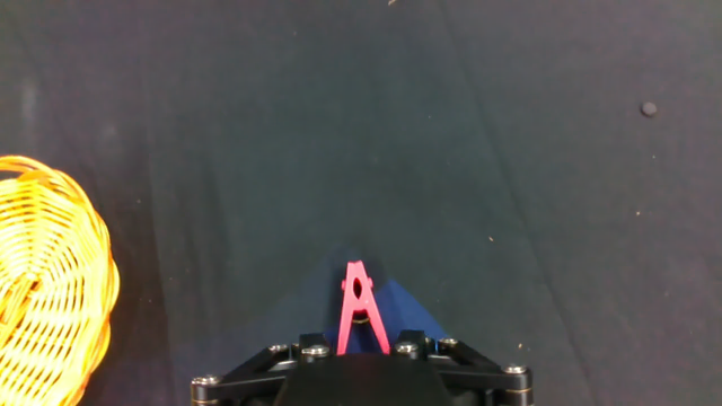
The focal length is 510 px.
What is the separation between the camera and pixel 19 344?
272 mm

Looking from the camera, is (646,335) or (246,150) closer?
(646,335)

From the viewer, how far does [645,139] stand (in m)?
0.32

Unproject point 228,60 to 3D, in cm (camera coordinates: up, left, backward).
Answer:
(10.1, 9.3, -34.6)

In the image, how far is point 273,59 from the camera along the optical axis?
34.6cm

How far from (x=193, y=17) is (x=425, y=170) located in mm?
197

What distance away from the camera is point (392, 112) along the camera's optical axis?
1.089 ft

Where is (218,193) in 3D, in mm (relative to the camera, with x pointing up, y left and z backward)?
(10, 90, -312)

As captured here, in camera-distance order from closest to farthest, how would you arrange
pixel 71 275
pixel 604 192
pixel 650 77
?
pixel 71 275 → pixel 604 192 → pixel 650 77

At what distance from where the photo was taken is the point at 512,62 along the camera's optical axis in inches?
13.58

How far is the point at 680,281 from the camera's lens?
0.29 m

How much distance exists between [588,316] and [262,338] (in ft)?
0.59

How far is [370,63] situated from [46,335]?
9.89 inches

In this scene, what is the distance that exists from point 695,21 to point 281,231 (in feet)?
1.06

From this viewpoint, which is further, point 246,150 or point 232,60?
point 232,60

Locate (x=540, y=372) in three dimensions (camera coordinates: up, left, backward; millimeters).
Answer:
(-87, -94, -275)

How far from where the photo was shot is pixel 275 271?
0.968 ft

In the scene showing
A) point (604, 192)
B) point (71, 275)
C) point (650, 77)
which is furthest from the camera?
point (650, 77)

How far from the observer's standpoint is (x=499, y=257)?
0.30 meters

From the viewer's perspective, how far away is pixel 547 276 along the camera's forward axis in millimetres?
293

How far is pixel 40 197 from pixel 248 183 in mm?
112

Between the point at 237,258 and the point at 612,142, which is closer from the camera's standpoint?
the point at 237,258

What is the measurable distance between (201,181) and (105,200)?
5.8 cm
